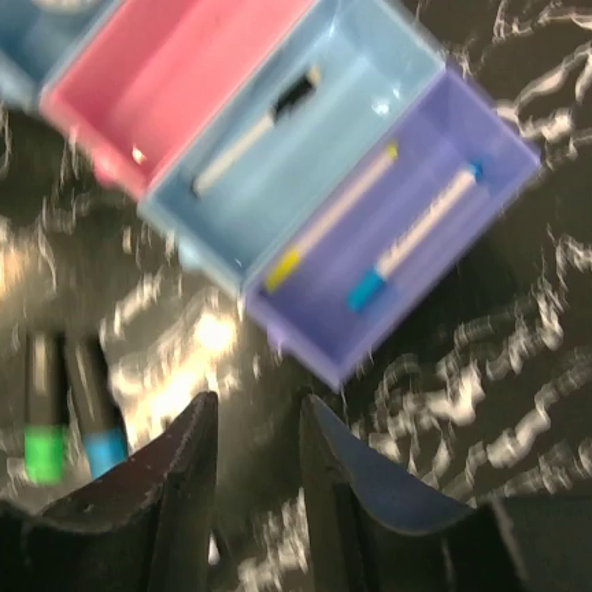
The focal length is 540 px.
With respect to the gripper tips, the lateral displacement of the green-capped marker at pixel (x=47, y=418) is 14.9 cm to the left.
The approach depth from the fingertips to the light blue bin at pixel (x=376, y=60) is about 27.2 cm.
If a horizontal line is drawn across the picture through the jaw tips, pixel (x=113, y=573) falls below it.
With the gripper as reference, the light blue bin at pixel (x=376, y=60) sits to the right.
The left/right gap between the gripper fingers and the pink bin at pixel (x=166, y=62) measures 5.9 cm to the left.
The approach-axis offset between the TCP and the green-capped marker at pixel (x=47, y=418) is 11.7 cm.
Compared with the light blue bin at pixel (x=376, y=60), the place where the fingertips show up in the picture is lower.
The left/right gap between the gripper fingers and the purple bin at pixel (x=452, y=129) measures 12.3 cm to the right.
